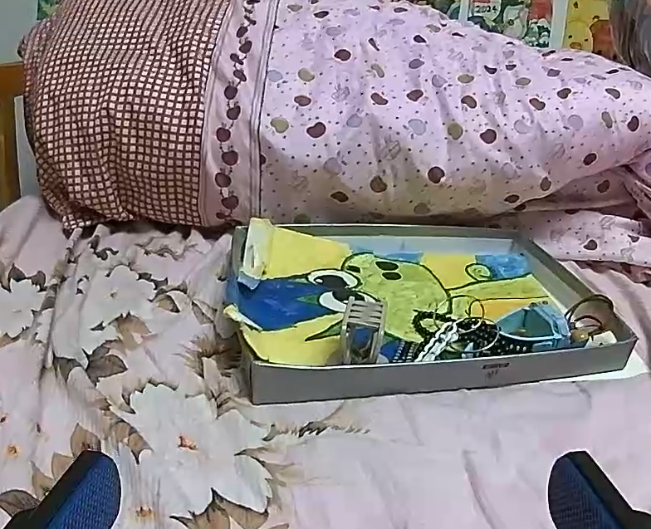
* **farther item, the rolled pink dotted quilt at (x=409, y=124) vs the shallow grey box at (x=433, y=380):** the rolled pink dotted quilt
* **the spot at (x=447, y=203) depth value:** 57cm
* **farther from viewpoint the spot at (x=527, y=315) vs the spot at (x=376, y=372):** the spot at (x=527, y=315)
* **greater camera distance (the spot at (x=46, y=281), the spot at (x=607, y=203)):** the spot at (x=607, y=203)
* **Distance (the rolled pink dotted quilt at (x=409, y=124), the shallow grey box at (x=433, y=380)):** 29cm
* **dist the spot at (x=46, y=281) to the spot at (x=447, y=203):** 44cm
* **the spot at (x=527, y=315)–the spot at (x=66, y=13) distance:** 68cm
